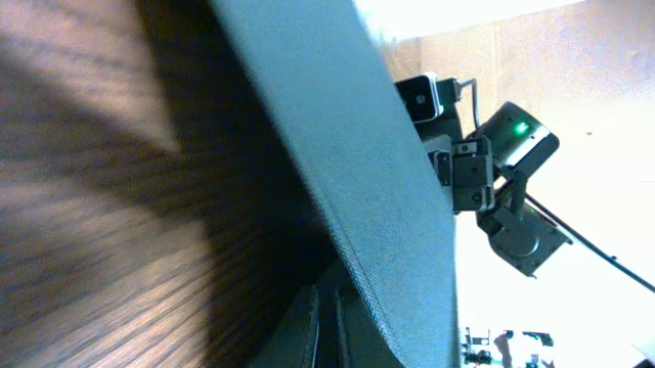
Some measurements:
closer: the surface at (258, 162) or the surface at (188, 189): surface at (188, 189)
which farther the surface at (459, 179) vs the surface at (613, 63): surface at (613, 63)
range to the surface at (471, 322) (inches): 37.4
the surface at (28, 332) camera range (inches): 3.0
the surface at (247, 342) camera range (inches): 5.8
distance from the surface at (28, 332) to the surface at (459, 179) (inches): 11.4
